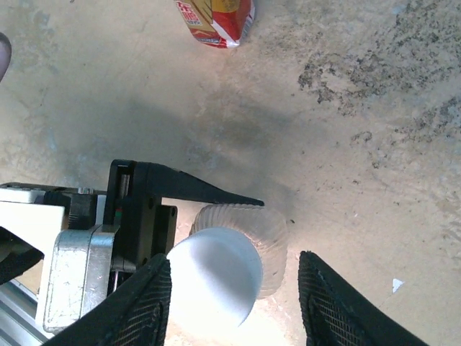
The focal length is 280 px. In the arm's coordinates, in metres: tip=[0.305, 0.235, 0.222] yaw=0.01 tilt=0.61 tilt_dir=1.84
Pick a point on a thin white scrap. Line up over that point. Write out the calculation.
Thin white scrap: at (397, 282)
Going straight down, the gripper lands at: (272, 220)
Error right in the picture ≈ 0.121 m
Error up in the picture ≈ -0.061 m
Picture right, in the arm's axes = (cos(yaw), sin(yaw)) = (cos(0.01), sin(0.01)) = (1.000, 0.010)
Picture up, in the arm's axes = (-sin(yaw), cos(yaw)) = (-0.010, 1.000)
Move = error right * picture right + error up * picture up = 0.121 * (1.000, 0.010) + (-0.061) * (-0.010, 1.000) = (0.122, -0.060) m
New position = tip + move = (0.305, 0.235) + (0.122, -0.060) = (0.427, 0.175) m
Length of the move = sqrt(0.122^2 + (-0.060)^2) = 0.136 m
Lined up before moving (within 0.02 m)? 0.136 >= 0.02, so no
